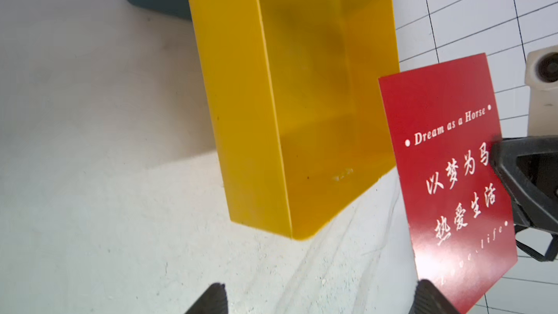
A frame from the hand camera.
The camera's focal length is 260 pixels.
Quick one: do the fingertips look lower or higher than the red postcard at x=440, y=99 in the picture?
lower
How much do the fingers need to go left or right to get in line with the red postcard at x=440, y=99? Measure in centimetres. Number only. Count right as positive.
7.0
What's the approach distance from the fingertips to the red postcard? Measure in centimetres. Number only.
7.4
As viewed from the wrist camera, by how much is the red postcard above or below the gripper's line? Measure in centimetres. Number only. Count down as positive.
-4.4
